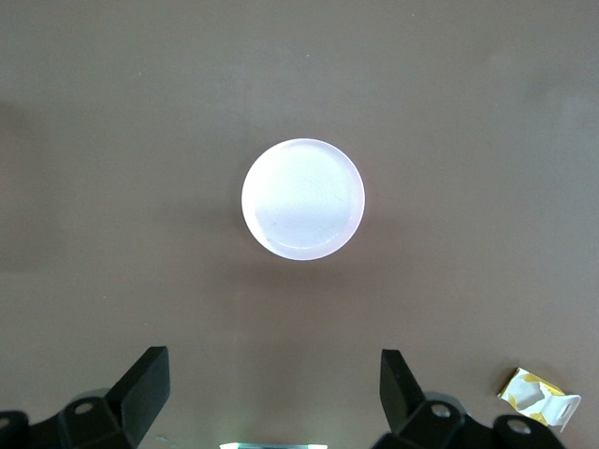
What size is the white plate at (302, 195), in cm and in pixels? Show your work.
Real span ≈ 18.5 cm
Opposite edges: (241, 199), (364, 199)
Span in the image = 364 - 241 = 123 px
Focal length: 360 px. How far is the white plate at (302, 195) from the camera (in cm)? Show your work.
Distance from the camera = focal length * real span / span in the image = 360 * 18.5 / 123 = 54.1 cm
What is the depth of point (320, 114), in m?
0.536
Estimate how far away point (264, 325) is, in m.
0.607
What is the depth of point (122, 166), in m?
0.539
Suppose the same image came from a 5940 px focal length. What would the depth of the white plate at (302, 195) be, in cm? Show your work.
Distance from the camera = focal length * real span / span in the image = 5940 * 18.5 / 123 = 893.4 cm
